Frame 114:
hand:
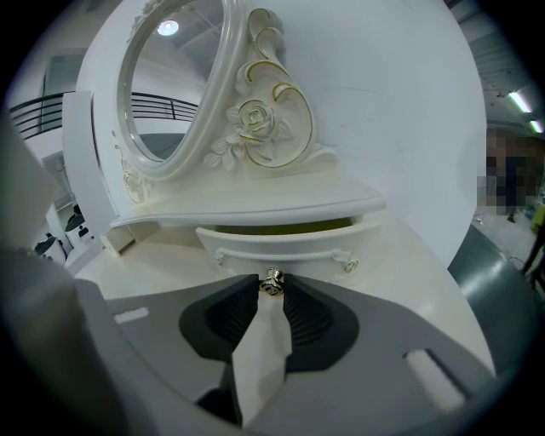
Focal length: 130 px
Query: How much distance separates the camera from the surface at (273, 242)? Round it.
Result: That's 11cm.
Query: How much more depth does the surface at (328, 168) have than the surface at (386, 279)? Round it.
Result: My estimate is 9cm.
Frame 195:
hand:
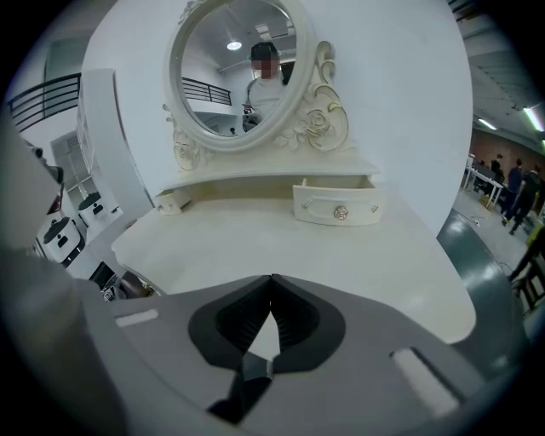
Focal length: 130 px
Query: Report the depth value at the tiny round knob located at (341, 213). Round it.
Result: Around 22cm.
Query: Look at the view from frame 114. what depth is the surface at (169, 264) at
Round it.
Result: Depth: 20cm.
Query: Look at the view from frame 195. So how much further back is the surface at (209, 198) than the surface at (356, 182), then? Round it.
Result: That's about 19cm.
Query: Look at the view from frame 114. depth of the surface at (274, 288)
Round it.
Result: Its depth is about 10cm.
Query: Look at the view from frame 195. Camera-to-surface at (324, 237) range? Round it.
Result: 23cm or so.
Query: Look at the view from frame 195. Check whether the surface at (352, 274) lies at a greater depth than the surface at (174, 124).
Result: No.
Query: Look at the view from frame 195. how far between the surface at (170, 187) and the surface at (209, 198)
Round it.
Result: approx 15cm
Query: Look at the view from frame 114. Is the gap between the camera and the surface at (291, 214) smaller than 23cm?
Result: Yes.
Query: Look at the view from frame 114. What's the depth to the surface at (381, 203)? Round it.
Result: The surface at (381, 203) sits about 9cm away.
